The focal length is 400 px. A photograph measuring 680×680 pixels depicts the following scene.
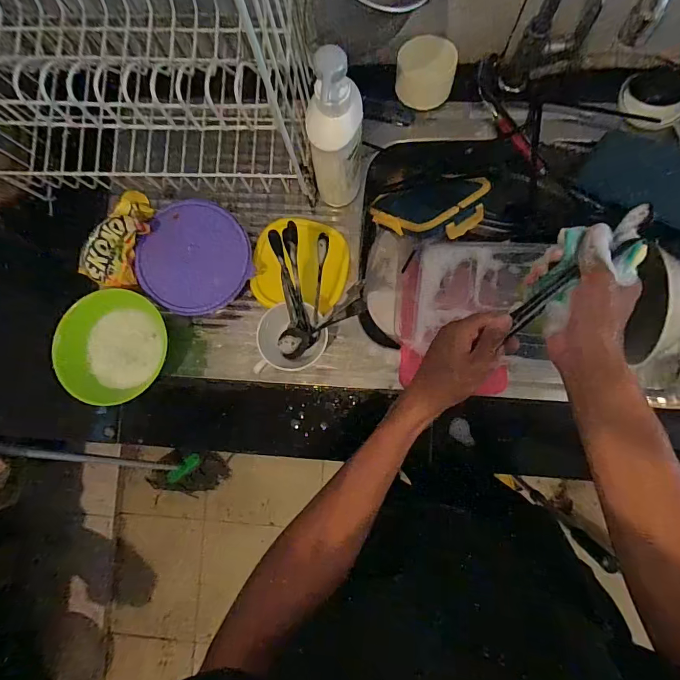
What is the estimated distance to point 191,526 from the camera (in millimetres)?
1373

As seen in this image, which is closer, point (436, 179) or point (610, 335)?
point (610, 335)

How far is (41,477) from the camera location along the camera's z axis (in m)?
1.05

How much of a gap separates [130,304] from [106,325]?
45 mm

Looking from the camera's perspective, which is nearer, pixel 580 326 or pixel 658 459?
pixel 658 459

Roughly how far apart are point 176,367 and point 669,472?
0.55 meters

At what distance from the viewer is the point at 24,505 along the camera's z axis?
1032mm

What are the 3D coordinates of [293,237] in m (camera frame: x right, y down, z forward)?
(-0.051, -0.111, 0.430)

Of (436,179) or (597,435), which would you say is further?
(436,179)

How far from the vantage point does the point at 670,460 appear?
30.1 cm

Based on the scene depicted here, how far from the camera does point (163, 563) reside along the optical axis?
4.518 feet

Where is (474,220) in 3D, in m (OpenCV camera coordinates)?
(0.182, -0.162, 0.538)

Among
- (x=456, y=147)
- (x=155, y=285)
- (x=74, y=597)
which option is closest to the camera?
(x=155, y=285)

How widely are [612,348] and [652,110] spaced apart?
1.420 ft

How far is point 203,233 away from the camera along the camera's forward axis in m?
0.54

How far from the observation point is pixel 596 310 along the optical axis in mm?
346

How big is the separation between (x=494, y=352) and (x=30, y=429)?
1.06 meters

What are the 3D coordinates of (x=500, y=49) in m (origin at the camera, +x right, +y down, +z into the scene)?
(0.225, -0.406, 0.556)

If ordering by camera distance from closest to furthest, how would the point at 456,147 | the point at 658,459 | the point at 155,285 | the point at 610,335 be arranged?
1. the point at 658,459
2. the point at 610,335
3. the point at 155,285
4. the point at 456,147

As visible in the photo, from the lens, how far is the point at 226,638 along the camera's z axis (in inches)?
11.96

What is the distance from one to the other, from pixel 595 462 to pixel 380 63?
1.759 feet

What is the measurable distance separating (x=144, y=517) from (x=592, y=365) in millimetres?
1448

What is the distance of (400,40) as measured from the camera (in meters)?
0.52
